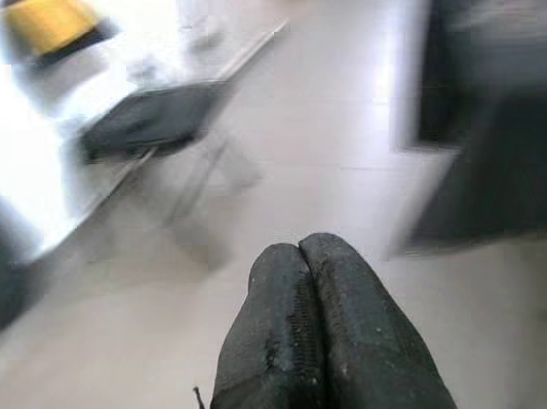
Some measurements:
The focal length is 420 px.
camera to the spot at x=232, y=339 distance pls
Use inches. A rough figure will do. Just the number. 3
From this vantage point, how far off is the spot at x=9, y=45? Use inches. A rough figure will do. Just the number. 43
Looking at this photo, what's the depth of the spot at x=351, y=251? Use inches. A rough figure will do. Just the number. 3
what's the gap in depth from the spot at x=531, y=357 to the spot at x=16, y=46
Use inches. A rough figure will do. Just the number. 6
